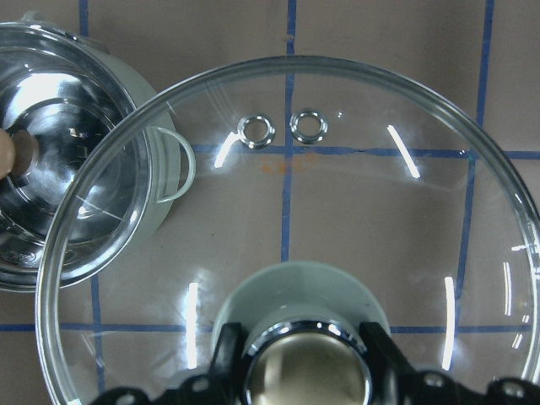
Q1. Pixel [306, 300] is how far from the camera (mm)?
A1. 145 mm

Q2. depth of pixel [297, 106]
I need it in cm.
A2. 40.4 cm

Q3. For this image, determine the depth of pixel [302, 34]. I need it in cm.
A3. 46.3 cm

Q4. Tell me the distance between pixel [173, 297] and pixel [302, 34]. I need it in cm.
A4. 36.8 cm

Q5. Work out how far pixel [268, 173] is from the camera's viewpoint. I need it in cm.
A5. 48.7 cm

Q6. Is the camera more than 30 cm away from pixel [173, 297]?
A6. yes

